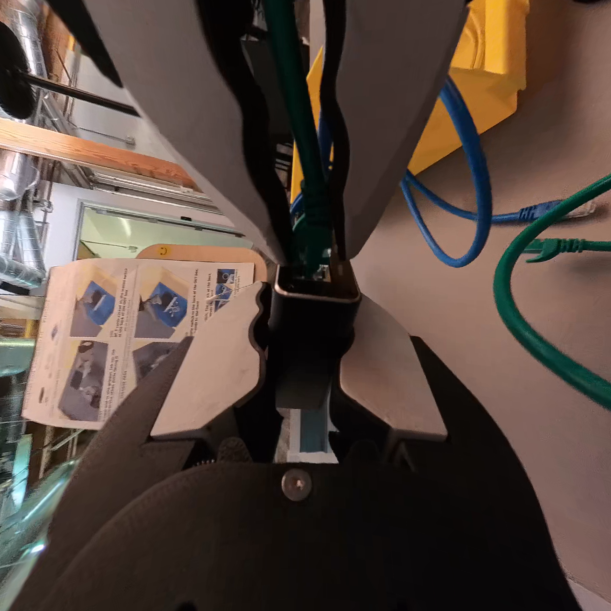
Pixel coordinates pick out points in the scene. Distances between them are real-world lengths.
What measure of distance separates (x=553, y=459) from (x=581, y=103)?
0.253 meters

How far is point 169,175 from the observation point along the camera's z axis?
2.645 meters

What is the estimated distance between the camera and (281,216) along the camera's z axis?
0.238 ft

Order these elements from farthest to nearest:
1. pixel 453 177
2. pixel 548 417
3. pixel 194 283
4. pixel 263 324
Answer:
pixel 194 283, pixel 453 177, pixel 548 417, pixel 263 324

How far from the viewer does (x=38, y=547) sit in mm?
3664

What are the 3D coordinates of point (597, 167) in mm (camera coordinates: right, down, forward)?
(197, -93, 173)

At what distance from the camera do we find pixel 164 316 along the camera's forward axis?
0.438 m

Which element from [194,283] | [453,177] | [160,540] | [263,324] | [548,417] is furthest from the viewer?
[194,283]

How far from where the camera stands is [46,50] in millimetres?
3462

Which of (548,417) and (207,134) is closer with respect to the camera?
(207,134)

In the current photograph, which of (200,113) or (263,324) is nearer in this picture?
(200,113)

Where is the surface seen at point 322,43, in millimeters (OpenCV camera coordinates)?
(46, -718, 701)

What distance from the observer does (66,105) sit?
378.9cm

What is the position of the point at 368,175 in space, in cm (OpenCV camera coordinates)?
(1.5, -3.1, 6.2)

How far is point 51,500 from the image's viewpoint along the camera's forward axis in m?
4.473

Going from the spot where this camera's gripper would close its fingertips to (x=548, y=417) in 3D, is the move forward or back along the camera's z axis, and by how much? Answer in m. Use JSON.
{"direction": "forward", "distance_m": 0.042}

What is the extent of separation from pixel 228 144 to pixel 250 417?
2.68 inches

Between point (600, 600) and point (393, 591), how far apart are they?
0.794ft

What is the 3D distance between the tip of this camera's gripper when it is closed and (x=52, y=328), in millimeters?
569

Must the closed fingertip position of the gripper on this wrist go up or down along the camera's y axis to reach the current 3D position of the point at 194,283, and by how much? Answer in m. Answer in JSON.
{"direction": "up", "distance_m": 0.030}

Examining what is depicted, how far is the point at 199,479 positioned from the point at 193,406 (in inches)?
0.85

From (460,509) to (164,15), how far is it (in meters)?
0.104

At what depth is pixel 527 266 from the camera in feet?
0.672

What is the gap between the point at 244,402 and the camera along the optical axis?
6.9cm

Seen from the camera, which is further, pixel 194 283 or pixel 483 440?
pixel 194 283

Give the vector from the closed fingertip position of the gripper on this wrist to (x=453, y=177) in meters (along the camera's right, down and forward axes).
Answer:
(0.157, -0.126, 0.127)
